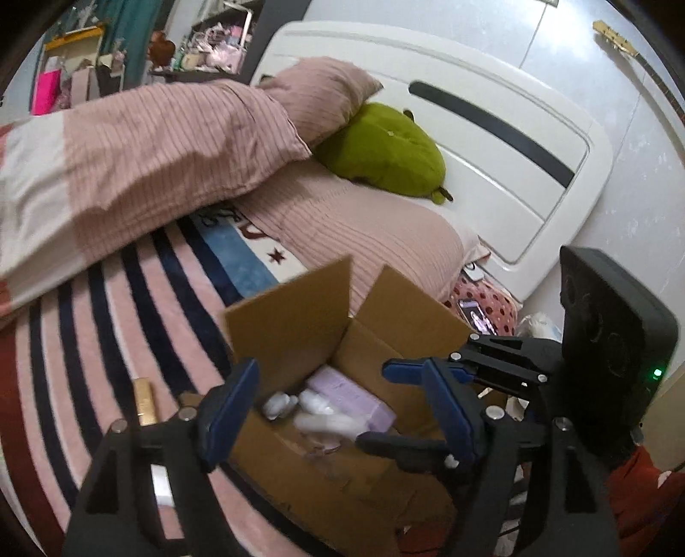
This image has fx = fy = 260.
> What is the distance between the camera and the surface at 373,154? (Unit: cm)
About 54 centimeters.
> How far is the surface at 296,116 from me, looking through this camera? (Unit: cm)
About 42 centimeters.
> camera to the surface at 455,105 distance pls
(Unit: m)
About 0.54 meters.
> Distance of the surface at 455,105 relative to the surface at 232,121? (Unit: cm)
About 58 centimeters.
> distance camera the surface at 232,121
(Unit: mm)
About 361 millimeters.
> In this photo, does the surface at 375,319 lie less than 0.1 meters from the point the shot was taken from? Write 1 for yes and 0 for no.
0
